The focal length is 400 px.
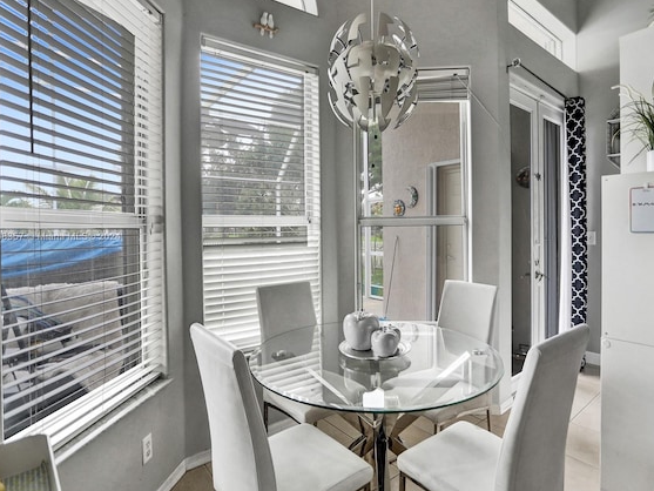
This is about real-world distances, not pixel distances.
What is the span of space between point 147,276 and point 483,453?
1739 millimetres

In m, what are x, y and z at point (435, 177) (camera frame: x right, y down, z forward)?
(0.81, -0.50, 2.89)

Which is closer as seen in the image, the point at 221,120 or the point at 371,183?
the point at 221,120

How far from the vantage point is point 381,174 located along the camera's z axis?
9.52 feet

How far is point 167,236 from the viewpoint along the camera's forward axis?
2150mm

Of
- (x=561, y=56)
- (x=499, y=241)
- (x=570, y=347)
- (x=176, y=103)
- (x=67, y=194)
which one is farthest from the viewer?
(x=561, y=56)

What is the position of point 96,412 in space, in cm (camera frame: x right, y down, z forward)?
(-94, 69, 169)

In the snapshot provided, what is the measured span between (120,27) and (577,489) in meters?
3.20

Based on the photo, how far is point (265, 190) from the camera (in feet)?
8.53

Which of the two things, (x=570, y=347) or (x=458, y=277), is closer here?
(x=570, y=347)

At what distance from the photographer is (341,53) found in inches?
58.5

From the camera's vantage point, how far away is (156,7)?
79.9 inches

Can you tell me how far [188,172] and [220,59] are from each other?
0.73 metres

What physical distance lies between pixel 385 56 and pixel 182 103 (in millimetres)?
1328

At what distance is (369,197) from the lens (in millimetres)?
2907

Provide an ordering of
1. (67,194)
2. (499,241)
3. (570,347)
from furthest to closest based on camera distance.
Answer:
(499,241)
(67,194)
(570,347)

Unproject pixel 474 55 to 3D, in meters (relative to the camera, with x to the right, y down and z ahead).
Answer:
(1.05, -1.35, 2.73)

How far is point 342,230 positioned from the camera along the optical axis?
2.88 meters

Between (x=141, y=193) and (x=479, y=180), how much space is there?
2174 millimetres

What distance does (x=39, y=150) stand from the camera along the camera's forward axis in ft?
4.72

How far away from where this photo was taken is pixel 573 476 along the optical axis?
2126 millimetres

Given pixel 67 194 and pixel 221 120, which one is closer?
pixel 67 194

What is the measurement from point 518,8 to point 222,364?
3.66 m
